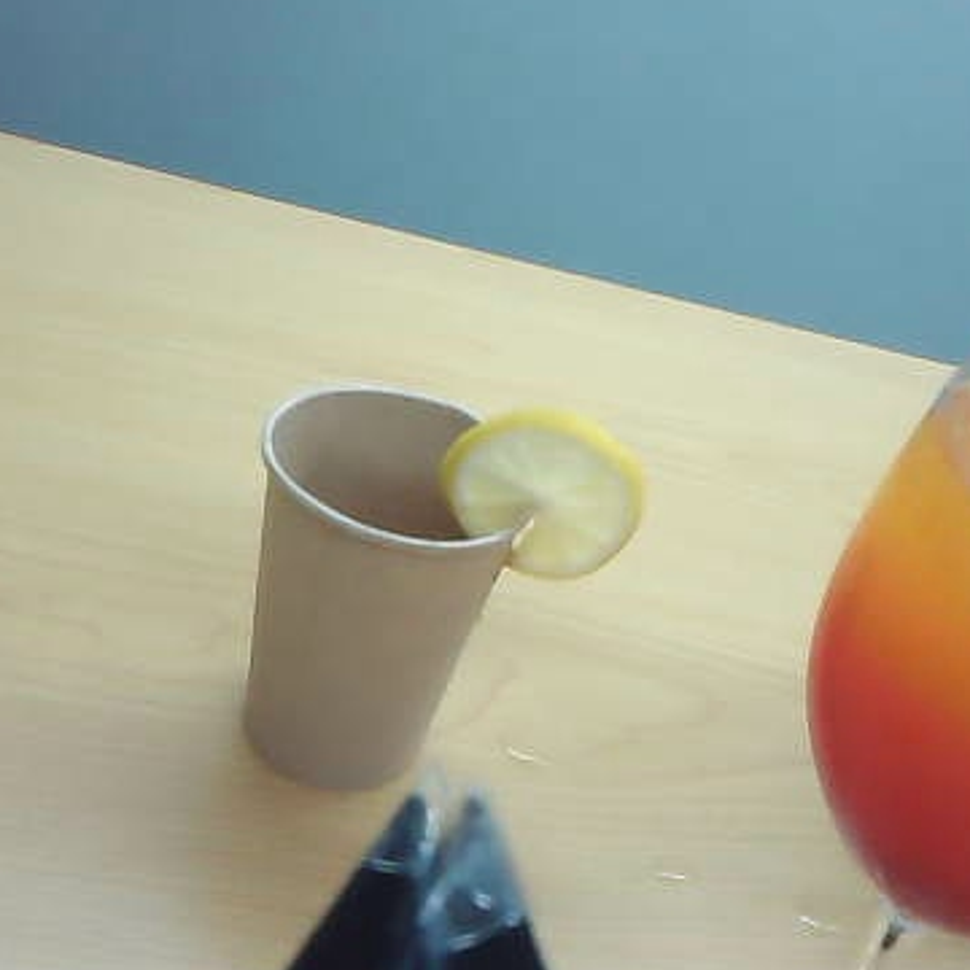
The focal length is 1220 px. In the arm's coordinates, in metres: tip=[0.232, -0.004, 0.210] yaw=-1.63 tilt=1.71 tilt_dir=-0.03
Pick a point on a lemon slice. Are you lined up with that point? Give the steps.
Lemon slice: pixel (548, 475)
Going straight down, the gripper lands: below the image
Gap right in the image ≈ 0.022 m
Gap up in the image ≈ 0.207 m
Image right, in the arm's axes = (cos(yaw), sin(yaw)) = (cos(-1.63), sin(-1.63)) = (-0.059, -0.998)
Image up, in the arm's axes = (-sin(yaw), cos(yaw)) = (0.998, -0.059)
Move = gap right · image right + gap up · image up = 0.022 · (-0.059, -0.998) + 0.207 · (0.998, -0.059) = (0.205, -0.034) m
Target = tip + move = (0.232, -0.004) + (0.205, -0.034) = (0.437, -0.038) m
Distance to move = √(0.205² + (-0.034)²) = 0.208 m
Lined up (within 0.02 m)? 0.208 ≥ 0.02, so no
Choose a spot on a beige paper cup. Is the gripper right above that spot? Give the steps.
Beige paper cup: pixel (375, 586)
Going straight down, the gripper lands: below the image
Gap right in the image ≈ -0.015 m
Gap up in the image ≈ 0.184 m
Image right, in the arm's axes = (cos(yaw), sin(yaw)) = (cos(-1.63), sin(-1.63)) = (-0.059, -0.998)
Image up, in the arm's axes = (-sin(yaw), cos(yaw)) = (0.998, -0.059)
Move = gap right · image right + gap up · image up = -0.015 · (-0.059, -0.998) + 0.184 · (0.998, -0.059) = (0.185, 0.004) m
Target = tip + move = (0.232, -0.004) + (0.185, 0.004) = (0.417, 0.000) m
Distance to move = √(0.185² + 0.004²) = 0.185 m
Lined up (within 0.02 m)? 0.185 ≥ 0.02, so no
